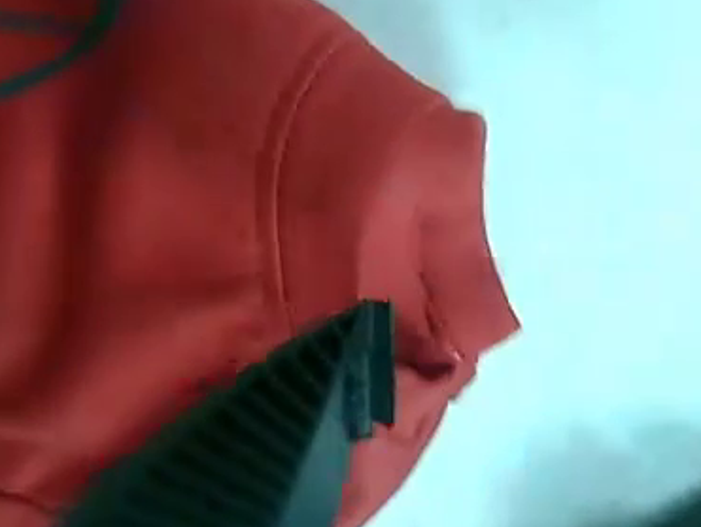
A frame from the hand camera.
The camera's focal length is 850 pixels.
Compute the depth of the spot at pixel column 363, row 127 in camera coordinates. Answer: The depth of the spot at pixel column 363, row 127 is 15.8 cm.
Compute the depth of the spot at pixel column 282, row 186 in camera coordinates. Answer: The depth of the spot at pixel column 282, row 186 is 16.6 cm.
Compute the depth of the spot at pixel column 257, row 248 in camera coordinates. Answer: The depth of the spot at pixel column 257, row 248 is 17.1 cm.
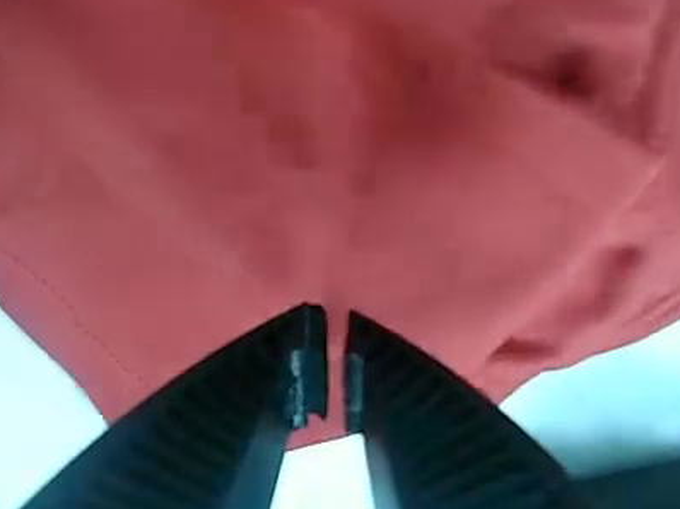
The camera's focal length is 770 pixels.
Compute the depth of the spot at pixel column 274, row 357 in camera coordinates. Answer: The depth of the spot at pixel column 274, row 357 is 12.1 cm.
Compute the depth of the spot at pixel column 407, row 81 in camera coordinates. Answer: The depth of the spot at pixel column 407, row 81 is 14.1 cm.
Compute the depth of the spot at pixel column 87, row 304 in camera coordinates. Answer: The depth of the spot at pixel column 87, row 304 is 18.3 cm.
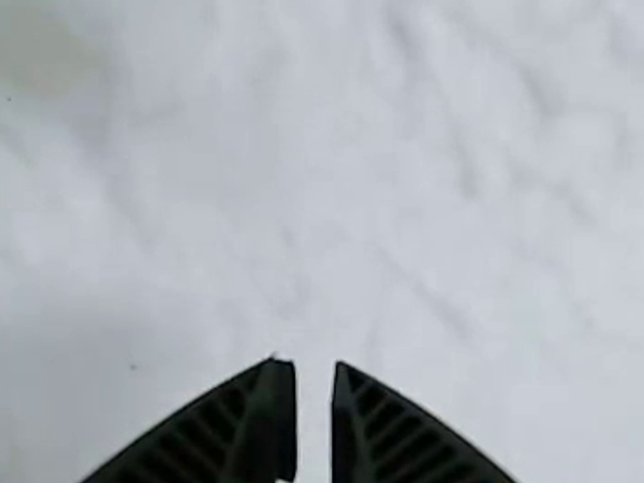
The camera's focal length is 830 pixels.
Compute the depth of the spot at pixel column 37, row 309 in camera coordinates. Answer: The depth of the spot at pixel column 37, row 309 is 19.1 cm.
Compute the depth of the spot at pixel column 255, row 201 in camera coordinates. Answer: The depth of the spot at pixel column 255, row 201 is 17.6 cm.
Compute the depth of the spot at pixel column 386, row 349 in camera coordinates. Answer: The depth of the spot at pixel column 386, row 349 is 19.7 cm.
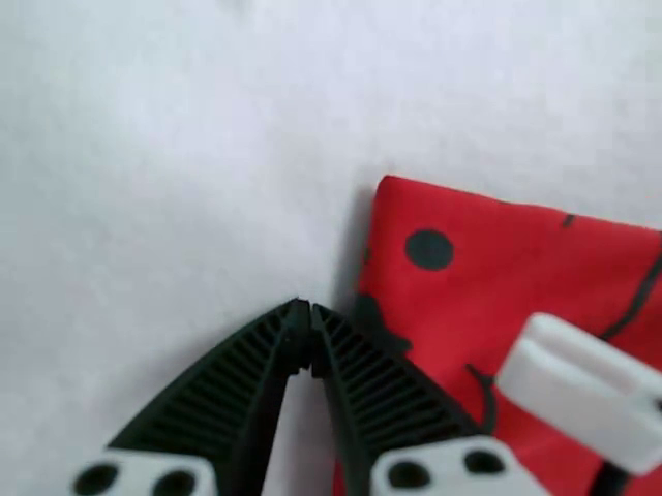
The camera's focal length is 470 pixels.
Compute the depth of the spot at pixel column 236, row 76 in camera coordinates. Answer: The depth of the spot at pixel column 236, row 76 is 12.8 cm.
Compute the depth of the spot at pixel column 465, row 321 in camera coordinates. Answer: The depth of the spot at pixel column 465, row 321 is 13.1 cm.
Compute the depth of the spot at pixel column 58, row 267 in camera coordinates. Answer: The depth of the spot at pixel column 58, row 267 is 12.6 cm.
